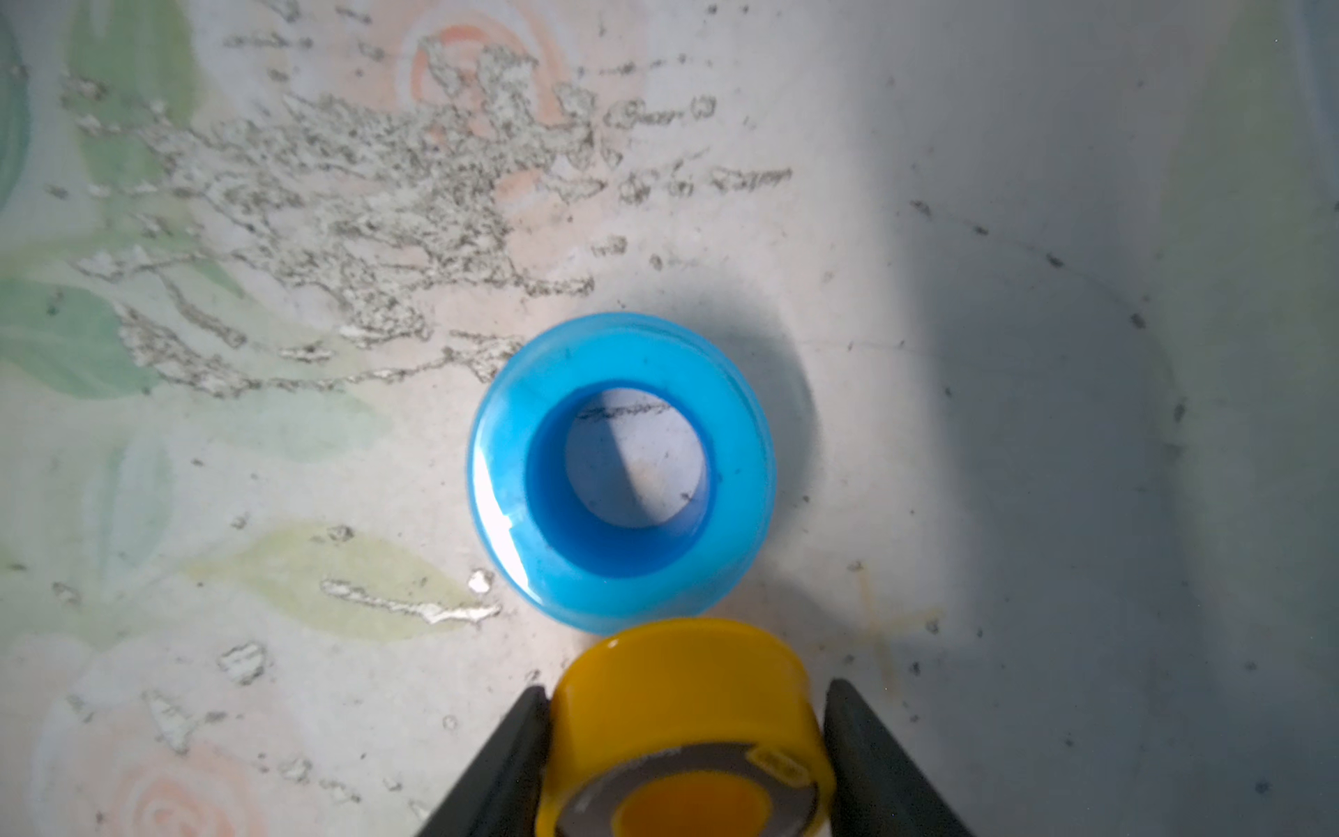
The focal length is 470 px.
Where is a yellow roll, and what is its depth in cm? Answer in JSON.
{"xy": [727, 759], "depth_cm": 7.3}
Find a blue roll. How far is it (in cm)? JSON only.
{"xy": [607, 577], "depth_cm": 8.8}
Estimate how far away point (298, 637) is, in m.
0.112
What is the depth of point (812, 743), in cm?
7.5
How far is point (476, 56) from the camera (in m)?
0.097
